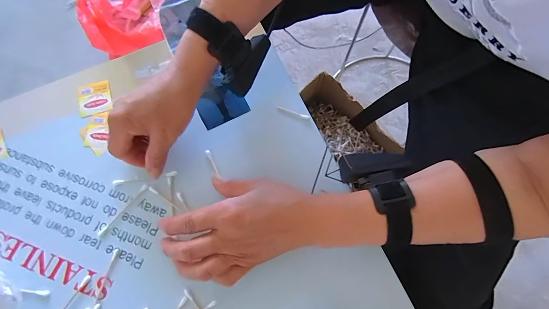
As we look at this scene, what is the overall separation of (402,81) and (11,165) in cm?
91.5

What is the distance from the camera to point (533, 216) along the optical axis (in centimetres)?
24.0

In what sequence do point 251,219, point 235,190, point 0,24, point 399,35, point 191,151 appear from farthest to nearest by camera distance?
1. point 0,24
2. point 399,35
3. point 191,151
4. point 235,190
5. point 251,219

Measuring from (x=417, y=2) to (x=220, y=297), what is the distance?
42.4cm

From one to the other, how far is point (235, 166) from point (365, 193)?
0.15 meters

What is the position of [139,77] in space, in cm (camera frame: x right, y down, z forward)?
(-17.5, -10.0, 37.4)

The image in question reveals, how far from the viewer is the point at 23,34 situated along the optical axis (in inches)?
41.99

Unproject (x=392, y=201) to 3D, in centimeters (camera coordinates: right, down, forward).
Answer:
(10.7, 4.3, 26.1)

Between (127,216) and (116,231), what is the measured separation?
0.02m

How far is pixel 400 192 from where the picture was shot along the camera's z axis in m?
0.27

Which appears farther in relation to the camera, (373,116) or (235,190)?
(373,116)

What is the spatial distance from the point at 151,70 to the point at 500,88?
405mm

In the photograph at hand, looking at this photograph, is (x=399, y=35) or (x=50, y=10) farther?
(x=50, y=10)

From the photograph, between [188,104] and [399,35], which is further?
[399,35]

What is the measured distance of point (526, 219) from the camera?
0.795 ft

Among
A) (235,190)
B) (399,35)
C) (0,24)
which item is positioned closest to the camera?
(235,190)

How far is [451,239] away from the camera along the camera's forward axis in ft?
0.86

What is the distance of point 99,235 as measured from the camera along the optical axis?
1.052 feet

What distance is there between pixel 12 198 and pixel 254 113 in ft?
0.97

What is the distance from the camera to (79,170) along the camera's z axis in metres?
0.34

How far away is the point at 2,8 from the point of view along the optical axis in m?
1.05

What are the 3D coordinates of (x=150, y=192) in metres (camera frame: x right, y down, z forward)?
(-0.143, 0.043, 0.331)

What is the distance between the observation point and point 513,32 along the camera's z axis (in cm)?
19.7
